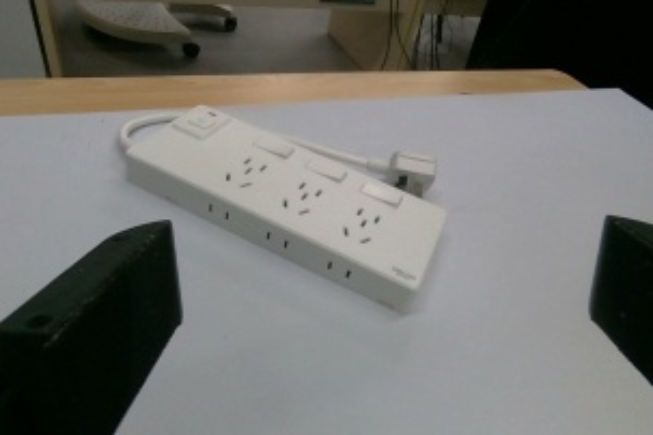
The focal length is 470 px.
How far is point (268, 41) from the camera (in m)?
2.09
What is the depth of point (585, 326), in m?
0.32
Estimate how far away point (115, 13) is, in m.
1.72
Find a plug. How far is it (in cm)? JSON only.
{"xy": [414, 166], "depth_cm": 35.8}
